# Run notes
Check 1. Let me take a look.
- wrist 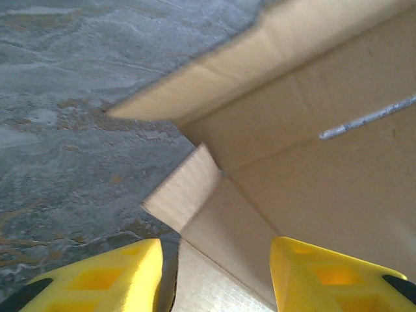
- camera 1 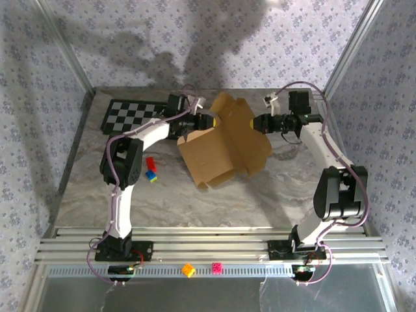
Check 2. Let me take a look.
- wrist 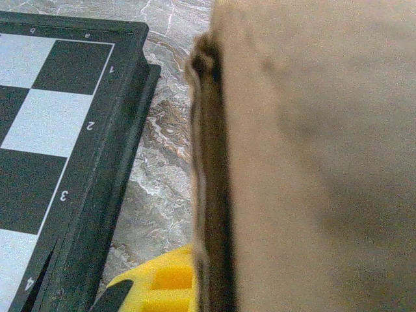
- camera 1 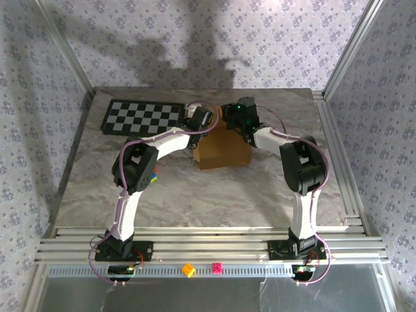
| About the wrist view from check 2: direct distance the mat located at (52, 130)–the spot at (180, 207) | 0.086 m |
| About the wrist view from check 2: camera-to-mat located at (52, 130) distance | 0.140 m |
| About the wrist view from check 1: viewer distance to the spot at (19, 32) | 0.185 m |
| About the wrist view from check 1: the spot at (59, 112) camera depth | 0.183 m |
